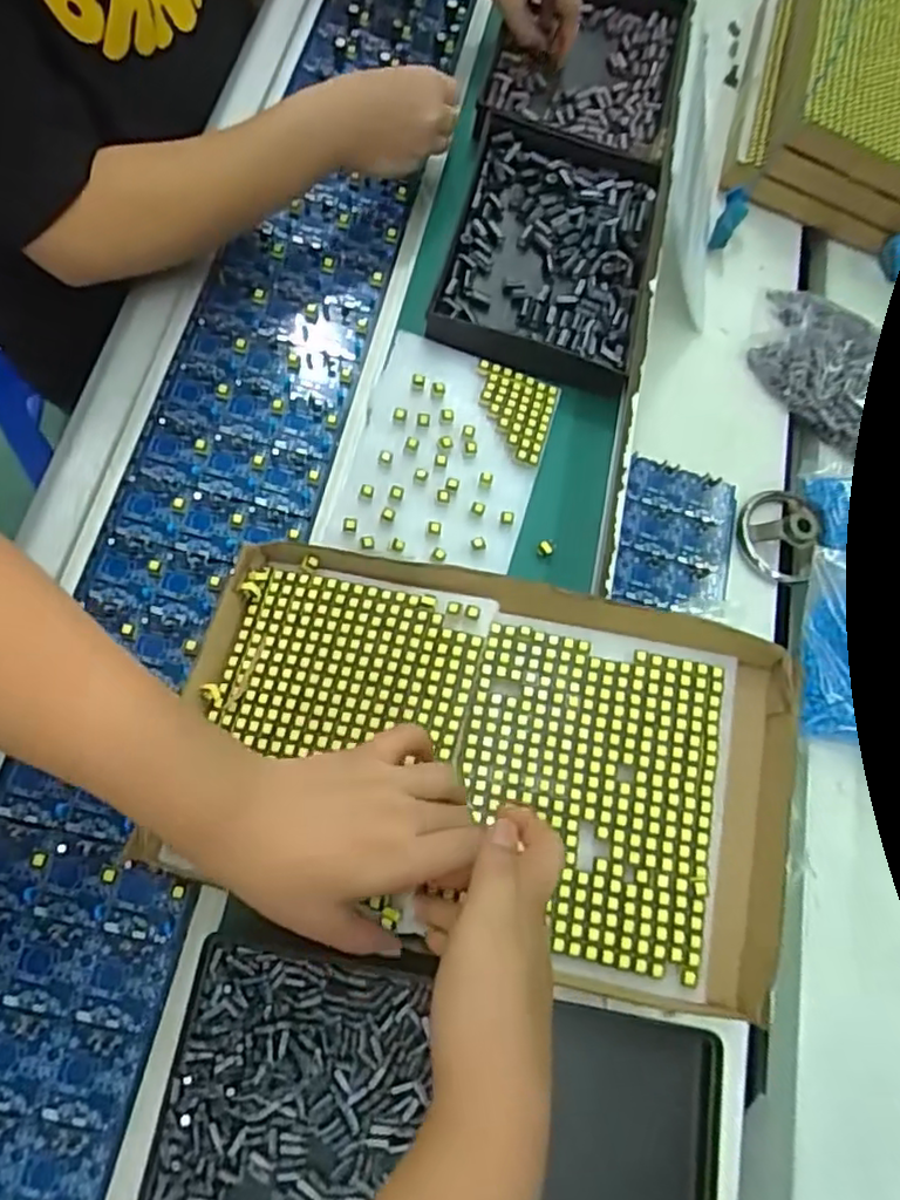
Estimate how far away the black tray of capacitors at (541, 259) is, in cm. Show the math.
Opposite edges: (565, 138), (490, 361)
Actual span: about 19.6 cm
Apparent span = sqrt((565 - 490)^2 + (361 - 138)^2) = 235 px
Focal length: about 740 px
Distance = focal length * actual span / apparent span = 740 * 19.6 / 235 = 61.7 cm
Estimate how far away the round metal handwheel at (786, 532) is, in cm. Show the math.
Opposite edges: (778, 490), (778, 585)
Actual span: about 9.0 cm
Apparent span = 585 - 490 = 95 px
Distance = focal length * actual span / apparent span = 740 * 9.0 / 95 = 70.1 cm
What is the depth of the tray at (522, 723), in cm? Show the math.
Opposite edges: (185, 694), (788, 819)
Actual span: about 37.5 cm
Apparent span = sqrt((788 - 185)^2 + (819 - 694)^2) = 616 px
Distance = focal length * actual span / apparent span = 740 * 37.5 / 616 = 45.0 cm
